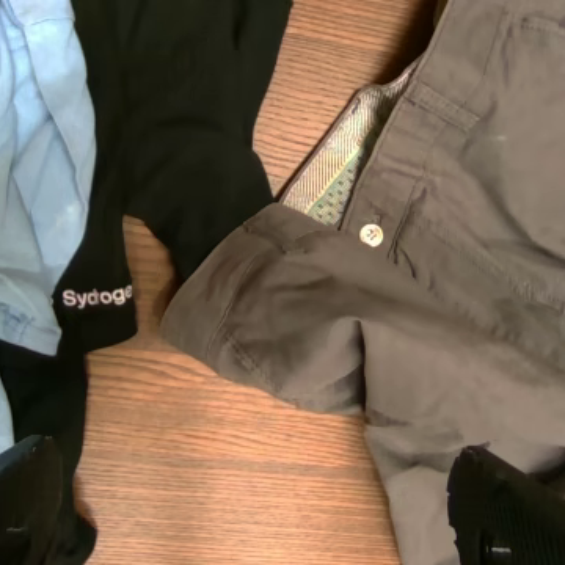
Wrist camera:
- How far forward must the end effector still travel before its fingertips draw even with the pale button at (371, 234) in cm? Round it. Tell me briefly.
- 25 centimeters.
- Tell me whether the pale button at (371, 234) sits left of the fingers. Yes or no?
- No.
